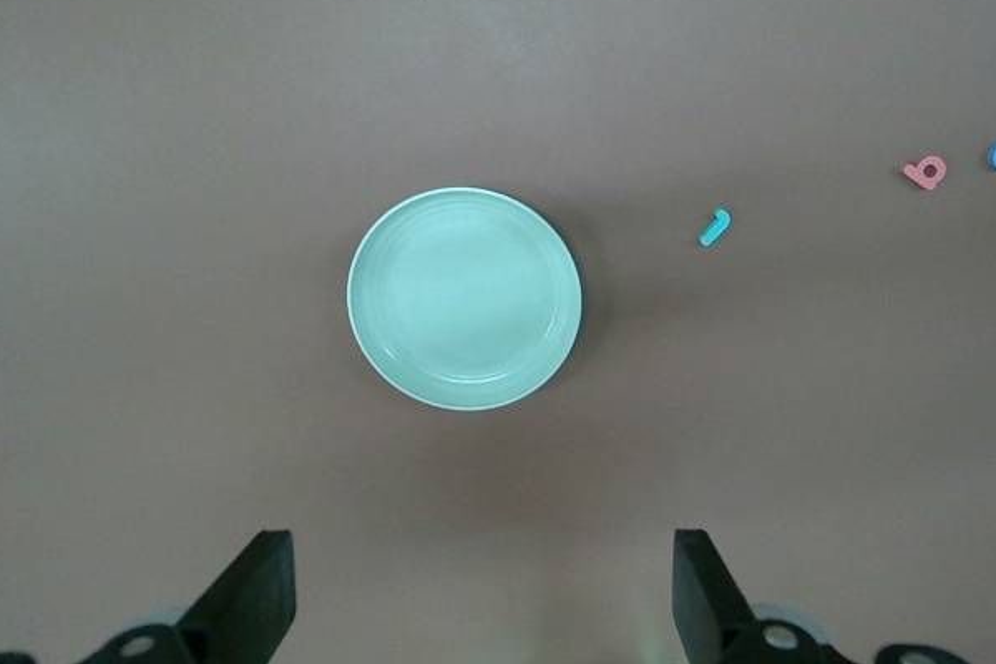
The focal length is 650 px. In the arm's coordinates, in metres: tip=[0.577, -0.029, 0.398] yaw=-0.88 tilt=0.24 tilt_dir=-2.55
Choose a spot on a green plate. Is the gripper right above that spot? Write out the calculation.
Green plate: at (463, 284)
Where the gripper would land: (524, 223)
Error right in the picture ≈ -0.054 m
Error up in the picture ≈ -0.054 m
Picture right, in the arm's axes = (cos(yaw), sin(yaw)) = (cos(-0.88), sin(-0.88)) = (0.637, -0.771)
Picture up, in the arm's axes = (-sin(yaw), cos(yaw)) = (0.771, 0.637)
Move = error right × picture right + error up × picture up = -0.054 × (0.637, -0.771) + (-0.054) × (0.771, 0.637) = (-0.076, 0.007) m
New position = tip + move = (0.577, -0.029) + (-0.076, 0.007) = (0.501, -0.022) m
Distance to move = √((-0.076)² + 0.007²) = 0.076 m
Lined up (within 0.02 m)? 0.076 ≥ 0.02, so no
